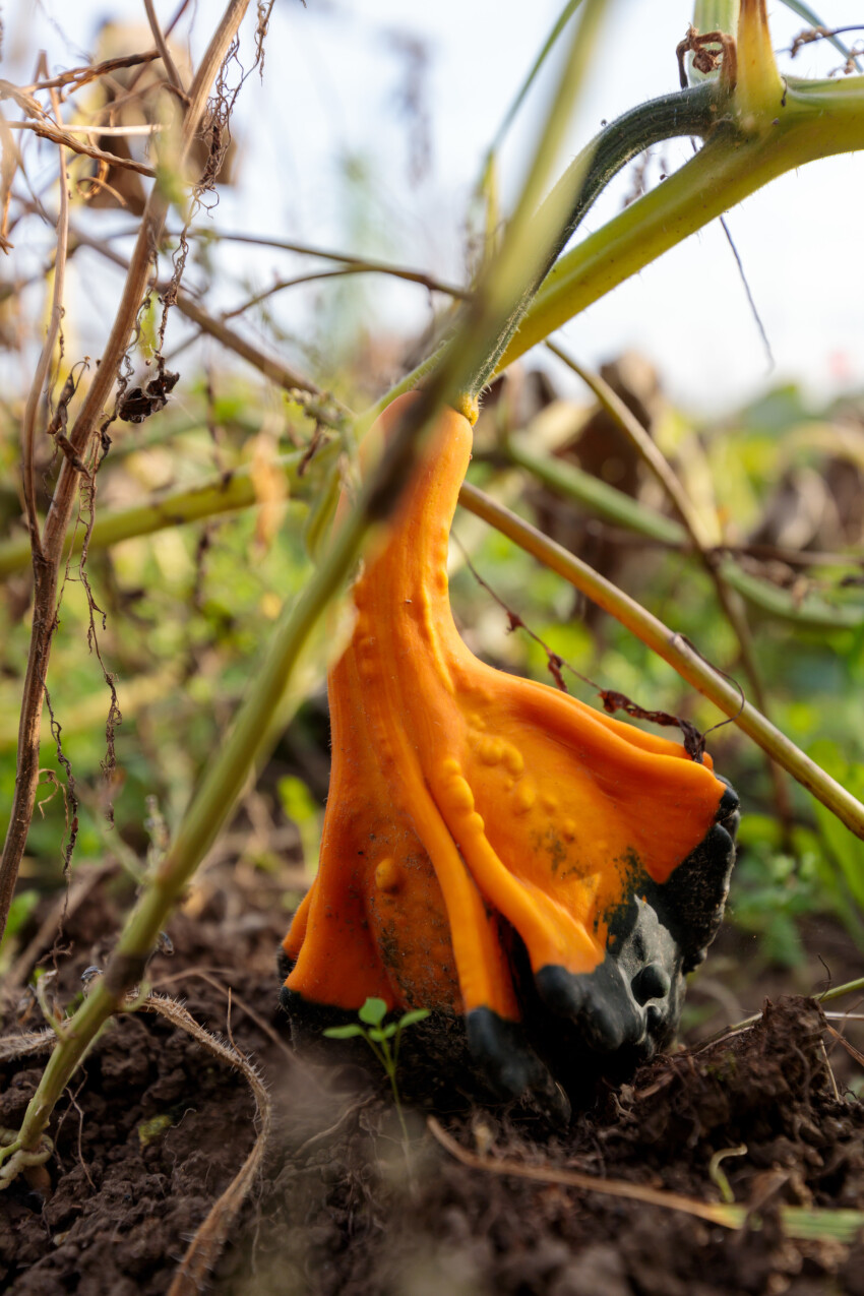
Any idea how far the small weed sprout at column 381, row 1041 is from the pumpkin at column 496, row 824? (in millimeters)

48 mm

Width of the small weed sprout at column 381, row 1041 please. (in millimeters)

19 mm

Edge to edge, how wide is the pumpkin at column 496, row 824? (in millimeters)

83 mm

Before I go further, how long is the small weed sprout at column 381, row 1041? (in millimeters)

28 mm

